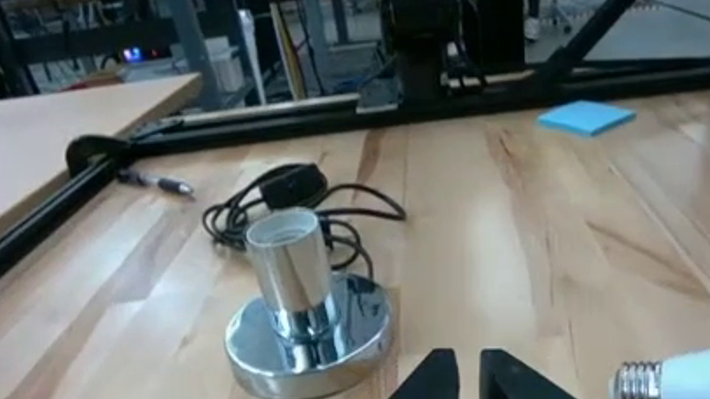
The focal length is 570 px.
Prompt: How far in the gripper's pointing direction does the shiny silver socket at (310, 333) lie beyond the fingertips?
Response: ~18.1 centimetres

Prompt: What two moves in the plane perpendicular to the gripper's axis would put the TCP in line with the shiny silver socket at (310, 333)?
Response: 6.9 centimetres left; 7.9 centimetres down

